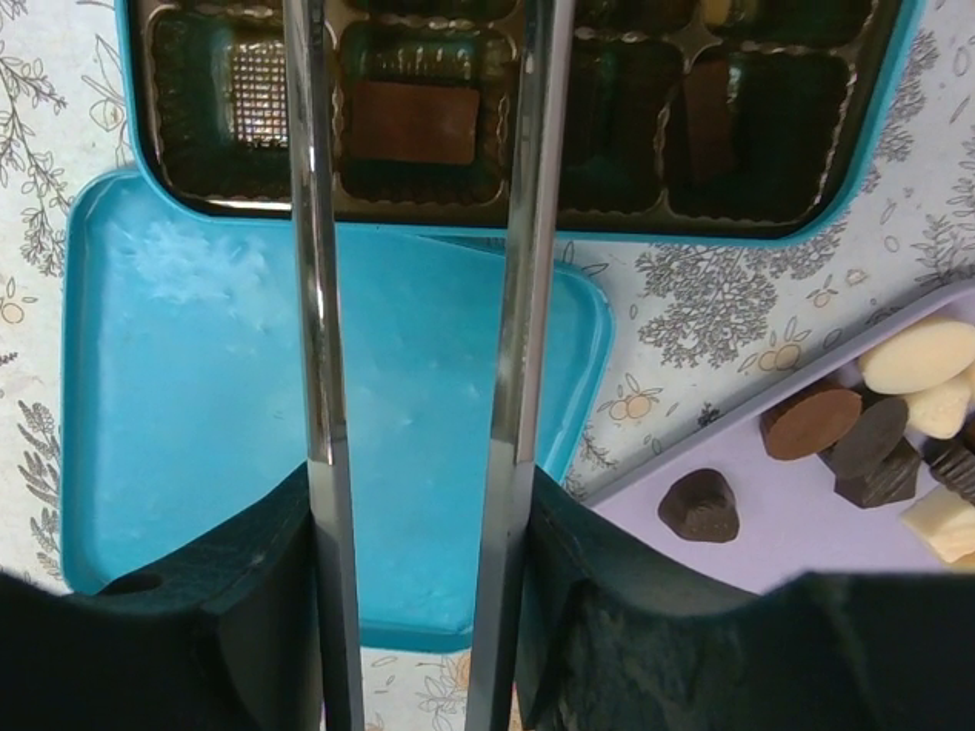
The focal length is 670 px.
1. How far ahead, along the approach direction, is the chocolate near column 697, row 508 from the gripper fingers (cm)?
4.8
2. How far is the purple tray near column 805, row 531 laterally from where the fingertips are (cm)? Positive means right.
16.9
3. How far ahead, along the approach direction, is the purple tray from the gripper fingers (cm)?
5.3
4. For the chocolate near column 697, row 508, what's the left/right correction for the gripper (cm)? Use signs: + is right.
10.9
